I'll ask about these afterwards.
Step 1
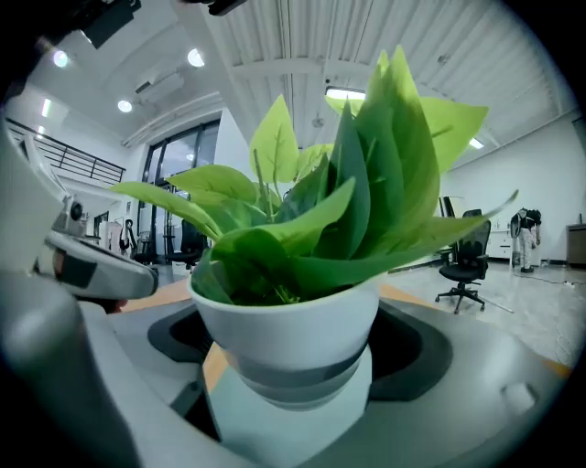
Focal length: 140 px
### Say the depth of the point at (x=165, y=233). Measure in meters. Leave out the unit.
3.26

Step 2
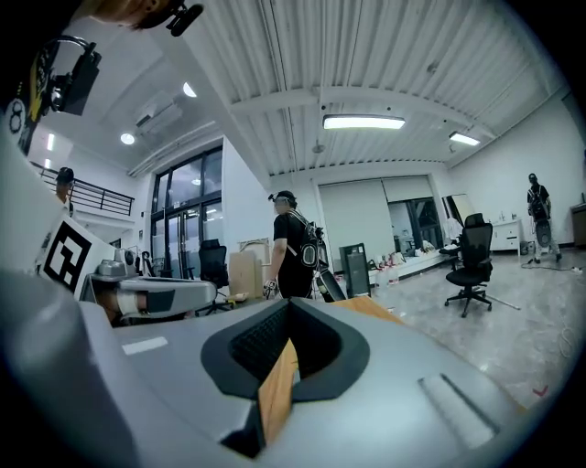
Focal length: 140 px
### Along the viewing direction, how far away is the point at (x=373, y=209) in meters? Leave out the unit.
3.18

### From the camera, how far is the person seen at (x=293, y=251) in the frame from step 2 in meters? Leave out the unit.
1.21

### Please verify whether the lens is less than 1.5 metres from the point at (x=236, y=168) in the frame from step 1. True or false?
false

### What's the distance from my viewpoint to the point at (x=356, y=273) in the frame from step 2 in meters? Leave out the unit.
2.37

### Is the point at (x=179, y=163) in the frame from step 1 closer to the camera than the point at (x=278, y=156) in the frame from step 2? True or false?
false

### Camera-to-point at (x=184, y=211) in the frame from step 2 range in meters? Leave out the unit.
3.71

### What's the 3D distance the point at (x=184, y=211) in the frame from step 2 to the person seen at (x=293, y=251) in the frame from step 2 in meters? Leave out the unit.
4.31

